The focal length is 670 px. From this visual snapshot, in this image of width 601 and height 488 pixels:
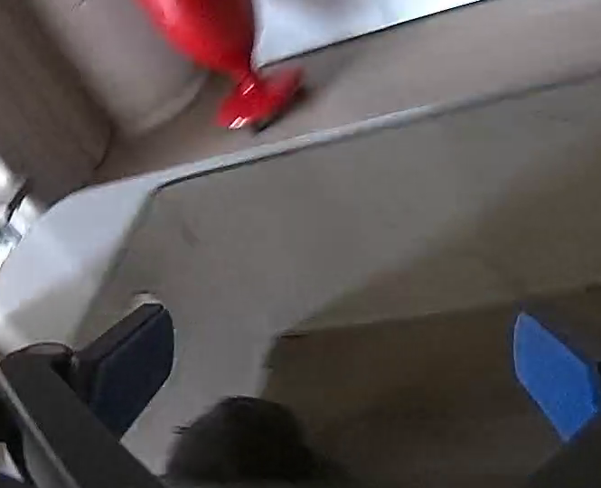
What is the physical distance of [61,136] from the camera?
83.61 inches

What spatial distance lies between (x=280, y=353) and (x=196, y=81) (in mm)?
1994

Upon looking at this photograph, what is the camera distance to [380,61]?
1.825 meters

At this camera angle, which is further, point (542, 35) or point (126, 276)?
point (542, 35)

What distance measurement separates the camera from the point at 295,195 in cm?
57.3

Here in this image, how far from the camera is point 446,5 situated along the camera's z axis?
6.059ft

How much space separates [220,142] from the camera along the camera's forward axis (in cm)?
194.5

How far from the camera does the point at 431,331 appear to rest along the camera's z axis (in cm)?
40.4

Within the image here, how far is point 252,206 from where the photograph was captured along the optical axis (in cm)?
59.6

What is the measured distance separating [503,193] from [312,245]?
5.91 inches

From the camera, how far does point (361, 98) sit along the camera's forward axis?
1.712 metres

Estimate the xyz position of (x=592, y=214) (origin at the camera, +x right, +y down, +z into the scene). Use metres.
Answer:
(0.185, -0.017, 0.403)

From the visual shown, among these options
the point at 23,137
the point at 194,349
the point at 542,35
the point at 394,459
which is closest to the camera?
the point at 394,459

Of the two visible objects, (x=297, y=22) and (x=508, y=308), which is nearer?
(x=508, y=308)

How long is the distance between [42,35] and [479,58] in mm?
1434

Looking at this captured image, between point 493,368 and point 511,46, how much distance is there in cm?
137.1

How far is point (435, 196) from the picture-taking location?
1.609 ft

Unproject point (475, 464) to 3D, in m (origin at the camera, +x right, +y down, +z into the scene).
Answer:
(0.087, 0.114, 0.325)

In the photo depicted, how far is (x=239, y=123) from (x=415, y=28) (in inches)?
22.75

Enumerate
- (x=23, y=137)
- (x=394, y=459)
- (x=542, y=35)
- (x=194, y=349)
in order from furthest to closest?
(x=23, y=137) → (x=542, y=35) → (x=194, y=349) → (x=394, y=459)

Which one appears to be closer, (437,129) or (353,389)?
(353,389)

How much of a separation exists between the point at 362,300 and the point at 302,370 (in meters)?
0.063

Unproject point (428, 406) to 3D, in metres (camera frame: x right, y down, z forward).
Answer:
(0.070, 0.091, 0.366)
